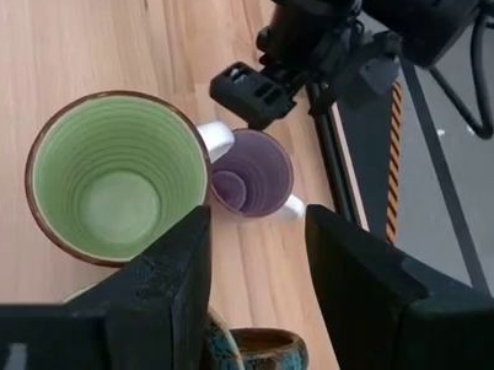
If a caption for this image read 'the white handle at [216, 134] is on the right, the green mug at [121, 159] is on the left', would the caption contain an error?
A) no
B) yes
A) no
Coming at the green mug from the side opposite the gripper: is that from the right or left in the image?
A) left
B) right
A) left
